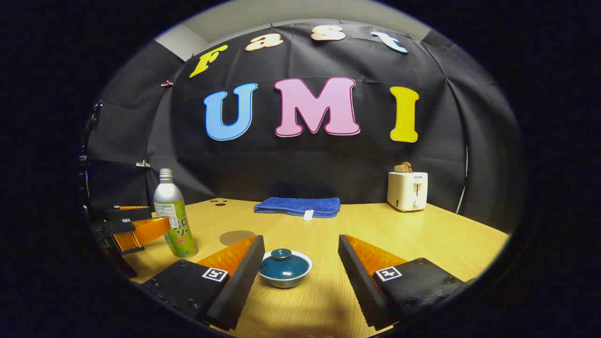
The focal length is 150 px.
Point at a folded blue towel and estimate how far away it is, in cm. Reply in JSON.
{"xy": [297, 207], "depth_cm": 61.9}
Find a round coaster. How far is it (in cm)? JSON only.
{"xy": [237, 237], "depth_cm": 34.1}
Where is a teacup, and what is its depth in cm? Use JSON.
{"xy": [286, 268], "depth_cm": 14.1}
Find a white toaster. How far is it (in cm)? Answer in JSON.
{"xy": [407, 189], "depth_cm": 46.4}
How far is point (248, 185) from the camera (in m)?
0.755
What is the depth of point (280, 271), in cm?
13.7
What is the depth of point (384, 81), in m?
0.515
